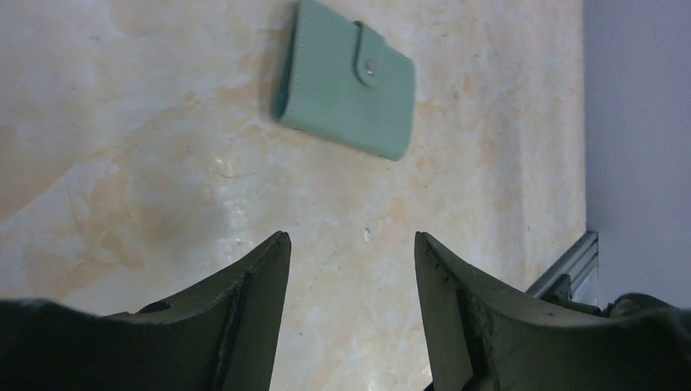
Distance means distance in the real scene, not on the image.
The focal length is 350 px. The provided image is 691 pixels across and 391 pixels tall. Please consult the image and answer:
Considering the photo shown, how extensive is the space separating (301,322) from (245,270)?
140 millimetres

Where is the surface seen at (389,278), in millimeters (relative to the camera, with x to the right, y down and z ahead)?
(30, 66, 283)

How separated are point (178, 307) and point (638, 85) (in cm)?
82.4

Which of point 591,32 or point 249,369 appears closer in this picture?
point 249,369

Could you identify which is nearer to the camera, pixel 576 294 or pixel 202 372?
pixel 202 372

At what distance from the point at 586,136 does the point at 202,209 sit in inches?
30.45

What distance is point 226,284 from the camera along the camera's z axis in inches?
3.50

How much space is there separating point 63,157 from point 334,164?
5.67 inches

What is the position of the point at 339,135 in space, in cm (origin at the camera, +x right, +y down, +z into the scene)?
(-0.7, -3.7, 22.1)

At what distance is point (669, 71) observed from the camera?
60.2cm

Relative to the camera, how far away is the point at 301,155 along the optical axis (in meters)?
0.22

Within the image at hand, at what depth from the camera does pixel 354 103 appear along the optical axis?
22.2 centimetres

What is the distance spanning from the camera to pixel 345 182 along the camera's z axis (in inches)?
9.72

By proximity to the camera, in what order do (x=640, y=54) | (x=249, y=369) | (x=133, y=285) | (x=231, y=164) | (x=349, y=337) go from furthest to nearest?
(x=640, y=54)
(x=349, y=337)
(x=231, y=164)
(x=133, y=285)
(x=249, y=369)

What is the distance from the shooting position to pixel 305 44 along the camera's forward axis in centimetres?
19.6

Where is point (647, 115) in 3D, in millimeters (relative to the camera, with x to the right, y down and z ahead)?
(540, -146, 634)

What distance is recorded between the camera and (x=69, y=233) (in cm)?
14.4

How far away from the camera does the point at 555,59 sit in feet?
1.73

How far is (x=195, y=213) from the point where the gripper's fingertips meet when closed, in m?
0.09

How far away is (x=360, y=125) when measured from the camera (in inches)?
8.95

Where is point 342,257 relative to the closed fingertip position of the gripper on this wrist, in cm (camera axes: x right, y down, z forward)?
(-0.6, 2.4, 9.9)

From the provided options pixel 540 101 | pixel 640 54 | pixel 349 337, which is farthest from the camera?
pixel 640 54

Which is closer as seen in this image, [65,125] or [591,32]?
[65,125]

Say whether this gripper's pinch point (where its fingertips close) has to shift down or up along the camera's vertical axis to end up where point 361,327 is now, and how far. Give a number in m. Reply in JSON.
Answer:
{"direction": "down", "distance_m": 0.080}

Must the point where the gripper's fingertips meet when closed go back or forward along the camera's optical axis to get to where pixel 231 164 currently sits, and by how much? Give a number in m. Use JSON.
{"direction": "forward", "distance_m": 0.041}

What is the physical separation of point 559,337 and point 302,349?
207 mm

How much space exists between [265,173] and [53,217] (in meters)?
0.10
